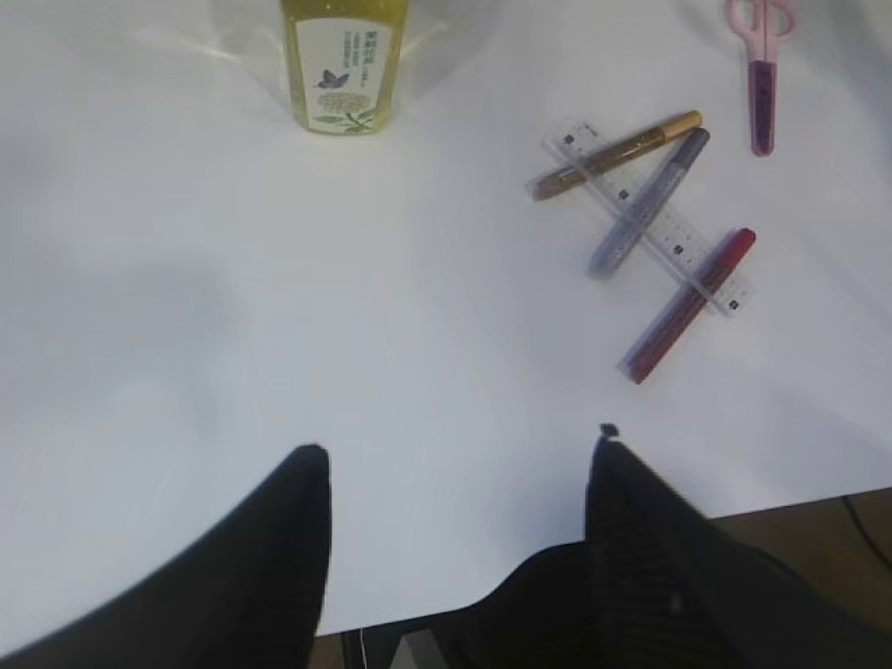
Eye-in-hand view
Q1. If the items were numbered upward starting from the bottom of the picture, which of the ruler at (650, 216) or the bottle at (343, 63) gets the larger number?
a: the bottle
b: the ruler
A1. a

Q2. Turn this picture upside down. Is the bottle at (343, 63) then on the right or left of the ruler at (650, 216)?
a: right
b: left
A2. a

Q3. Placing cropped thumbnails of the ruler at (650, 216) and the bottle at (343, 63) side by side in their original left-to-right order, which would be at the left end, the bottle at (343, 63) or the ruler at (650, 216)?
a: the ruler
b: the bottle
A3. b

